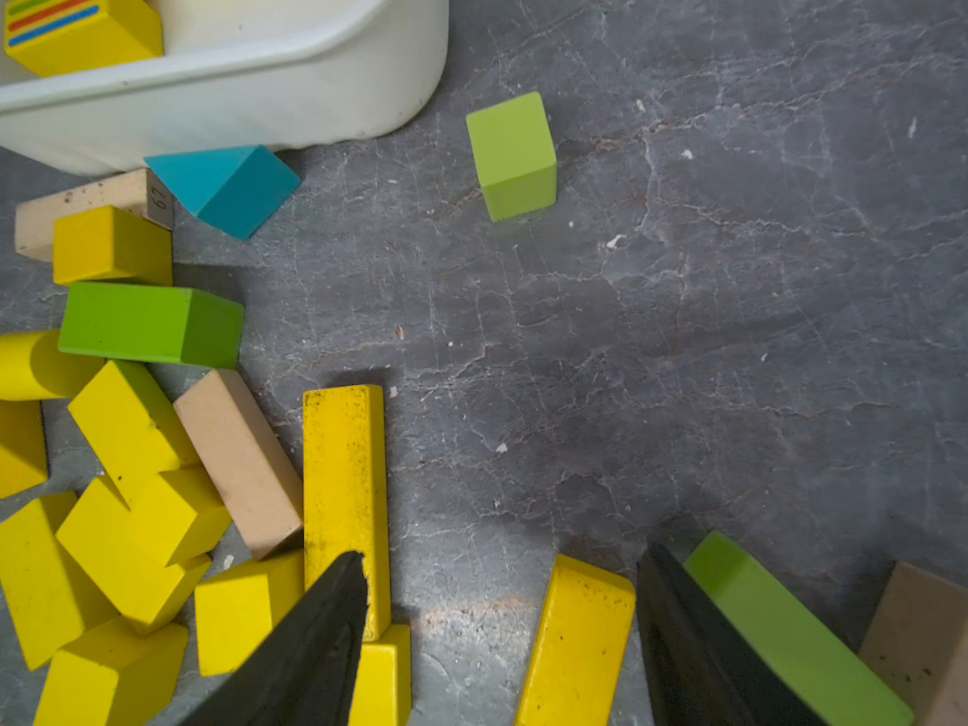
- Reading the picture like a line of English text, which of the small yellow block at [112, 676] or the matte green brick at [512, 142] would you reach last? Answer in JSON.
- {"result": "the matte green brick"}
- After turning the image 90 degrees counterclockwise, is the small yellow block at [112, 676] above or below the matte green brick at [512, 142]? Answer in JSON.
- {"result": "below"}
